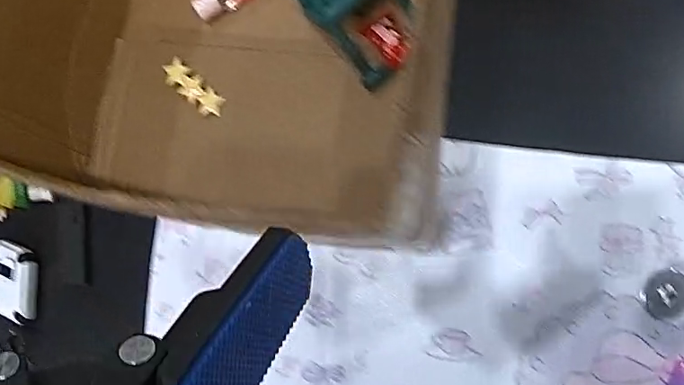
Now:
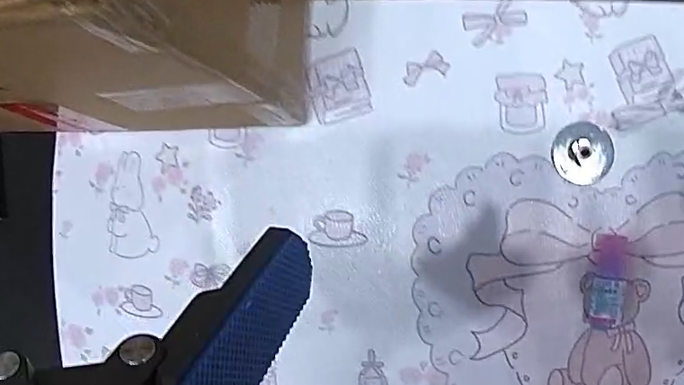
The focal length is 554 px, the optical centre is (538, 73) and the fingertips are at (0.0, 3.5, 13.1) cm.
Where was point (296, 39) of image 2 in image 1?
[426, 174]
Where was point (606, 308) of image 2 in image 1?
out of view
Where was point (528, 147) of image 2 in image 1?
[623, 288]
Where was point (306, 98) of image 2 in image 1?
[430, 227]
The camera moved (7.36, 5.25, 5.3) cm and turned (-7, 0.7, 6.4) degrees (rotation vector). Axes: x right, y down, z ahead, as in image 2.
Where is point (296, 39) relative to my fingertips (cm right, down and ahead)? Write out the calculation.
Same point in image 1: (426, 174)
Lens distortion: too large to triangulate
Depth ≈ 27.6 cm
Right of the camera ≈ -12.9 cm
Down from the camera ≈ -1.8 cm
Offset = (right, down, depth) − fingertips = (-12.9, -1.8, 27.6) − (0.0, 3.5, 13.1) = (-12.9, -5.3, 14.5) cm
Would the fingertips close on that exact spot? no
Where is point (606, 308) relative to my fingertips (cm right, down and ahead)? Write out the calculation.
Same point in image 1: out of view, so can't triangulate
Depth ≈ 28.7 cm
Right of the camera ≈ 3.8 cm
Down from the camera ≈ 13.1 cm
Offset = (right, down, depth) − fingertips = (3.8, 13.1, 28.7) − (0.0, 3.5, 13.1) = (3.8, 9.6, 15.6) cm
Would the fingertips close on that exact spot? no
